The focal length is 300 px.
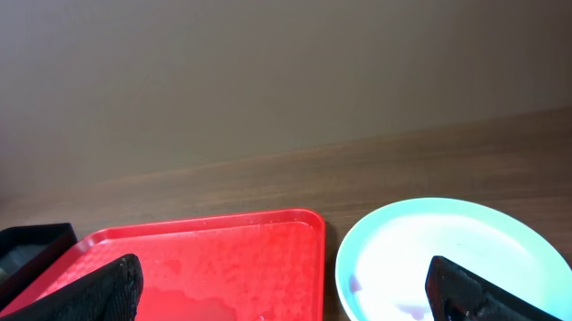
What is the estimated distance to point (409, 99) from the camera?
0.56 m

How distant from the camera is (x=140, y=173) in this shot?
28.38 inches

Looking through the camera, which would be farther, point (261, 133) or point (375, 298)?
point (261, 133)

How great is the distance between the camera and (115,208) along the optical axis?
58.9 cm

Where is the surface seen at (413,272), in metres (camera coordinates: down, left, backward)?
(0.108, -0.123, -0.286)

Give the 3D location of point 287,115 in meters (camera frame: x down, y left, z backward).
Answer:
(-0.092, -0.003, -0.602)

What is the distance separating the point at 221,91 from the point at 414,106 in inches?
14.82

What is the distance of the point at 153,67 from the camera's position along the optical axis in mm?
592

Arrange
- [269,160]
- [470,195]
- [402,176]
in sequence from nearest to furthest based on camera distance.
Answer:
1. [470,195]
2. [402,176]
3. [269,160]

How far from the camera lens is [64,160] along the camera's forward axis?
2.410 feet

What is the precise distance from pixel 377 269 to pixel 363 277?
0.71 inches

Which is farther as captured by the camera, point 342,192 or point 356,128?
point 356,128

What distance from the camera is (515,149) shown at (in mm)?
442

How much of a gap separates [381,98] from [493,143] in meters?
0.20

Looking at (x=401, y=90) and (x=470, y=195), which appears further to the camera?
(x=401, y=90)

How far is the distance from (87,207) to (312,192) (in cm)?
49.5

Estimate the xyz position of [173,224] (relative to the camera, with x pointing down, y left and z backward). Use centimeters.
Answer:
(10.0, 17.4, -45.6)

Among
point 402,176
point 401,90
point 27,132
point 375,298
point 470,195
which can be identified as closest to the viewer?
point 375,298

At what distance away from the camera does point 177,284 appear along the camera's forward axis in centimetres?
35.3

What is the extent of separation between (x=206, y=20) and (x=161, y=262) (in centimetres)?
41.8

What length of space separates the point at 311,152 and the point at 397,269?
339 mm

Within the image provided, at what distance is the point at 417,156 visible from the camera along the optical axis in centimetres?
49.1

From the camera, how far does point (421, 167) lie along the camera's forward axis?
0.46 m
